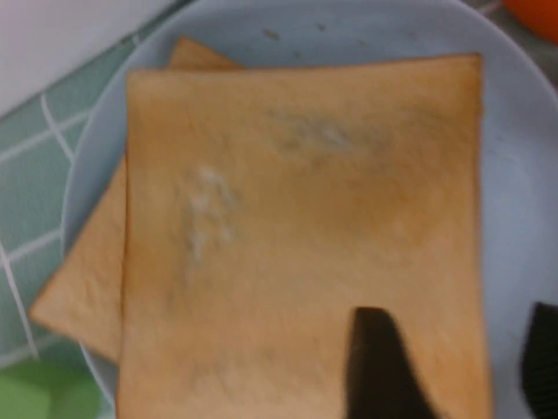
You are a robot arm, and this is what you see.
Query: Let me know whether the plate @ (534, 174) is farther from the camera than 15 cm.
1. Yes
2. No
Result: 1. Yes
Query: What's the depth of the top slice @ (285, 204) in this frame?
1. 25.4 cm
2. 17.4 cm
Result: 2. 17.4 cm
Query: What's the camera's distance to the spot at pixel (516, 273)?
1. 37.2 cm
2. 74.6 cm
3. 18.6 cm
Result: 3. 18.6 cm
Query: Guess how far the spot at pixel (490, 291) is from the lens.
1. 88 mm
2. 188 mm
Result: 2. 188 mm
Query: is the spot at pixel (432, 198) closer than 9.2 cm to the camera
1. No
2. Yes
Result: 1. No
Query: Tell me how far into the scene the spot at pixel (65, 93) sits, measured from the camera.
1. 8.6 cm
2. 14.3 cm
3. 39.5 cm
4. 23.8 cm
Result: 4. 23.8 cm
